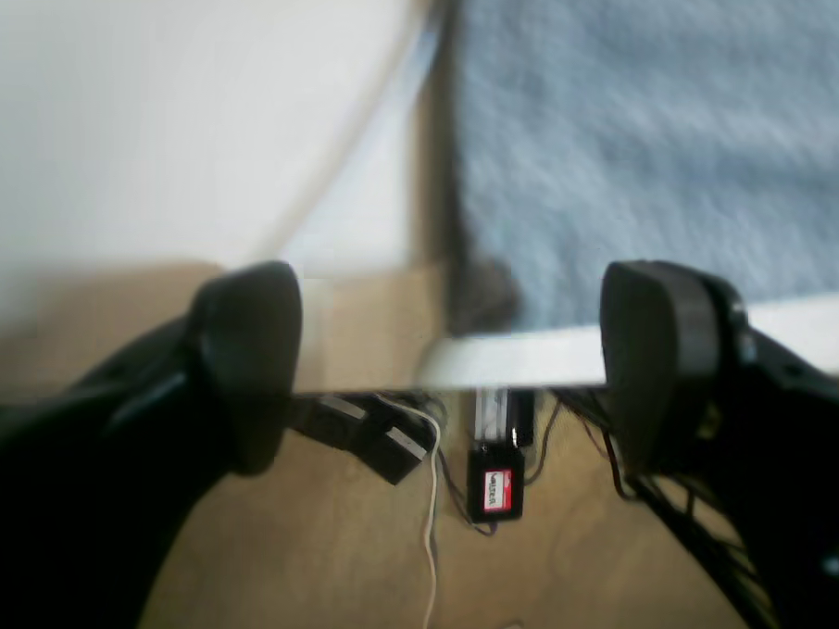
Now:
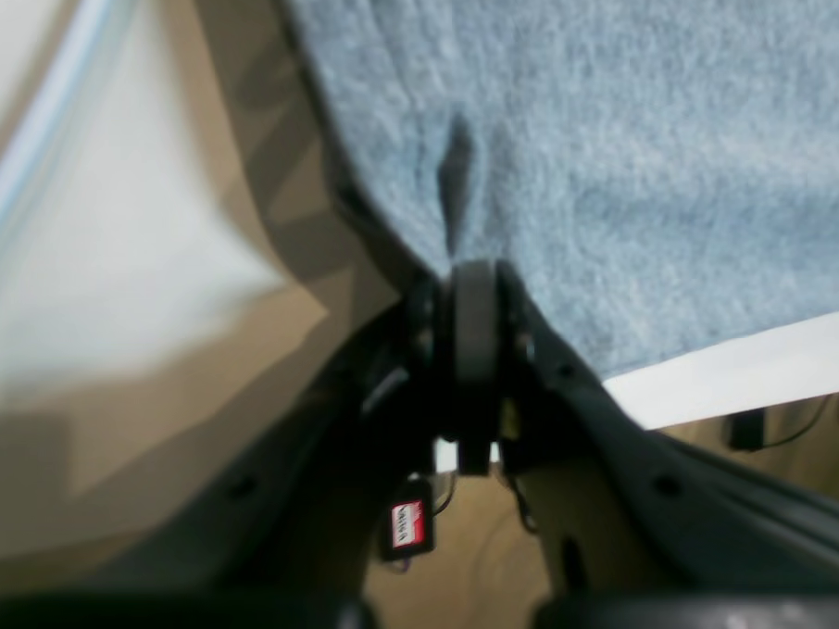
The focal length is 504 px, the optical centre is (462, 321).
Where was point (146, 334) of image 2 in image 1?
[353, 228]
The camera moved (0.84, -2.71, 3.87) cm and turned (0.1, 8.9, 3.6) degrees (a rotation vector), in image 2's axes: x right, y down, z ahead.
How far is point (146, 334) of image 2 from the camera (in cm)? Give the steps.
Match in image 1: (353, 228)
Lens distortion: small
Without the rotation = (353, 228) rotated by (-0.1, -8.9, -3.6) degrees = (262, 234)
Parallax in x = 262 - 146 = 116 px
Pixels from centre = 262 - 462 = -200 px
Depth = (focal length · move right - pixels from centre · move ahead) / parallax = (504 · 0.84 - (-200) · 3.87) / 116 = (423.36 - (-774)) / 116 = 1197.36 / 116 = 10.3 cm
